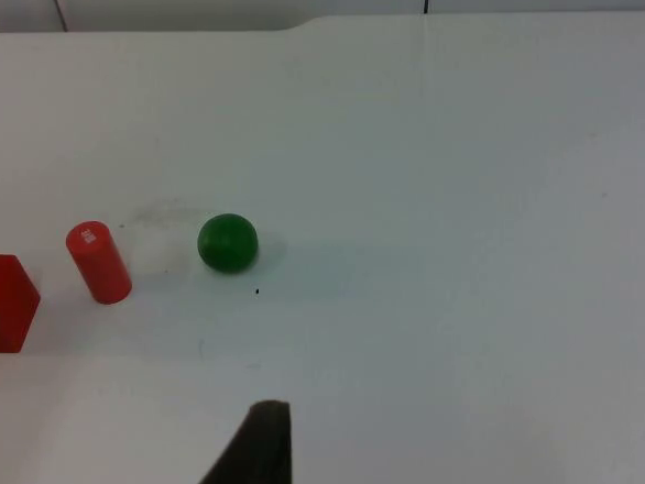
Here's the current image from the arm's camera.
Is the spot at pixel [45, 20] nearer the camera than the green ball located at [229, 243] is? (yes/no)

no

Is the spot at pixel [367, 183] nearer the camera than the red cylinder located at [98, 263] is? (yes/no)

no

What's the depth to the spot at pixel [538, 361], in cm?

About 43.8 cm.

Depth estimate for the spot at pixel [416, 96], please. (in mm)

About 637 mm.

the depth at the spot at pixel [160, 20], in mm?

753 mm.

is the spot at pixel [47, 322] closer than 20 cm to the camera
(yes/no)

no

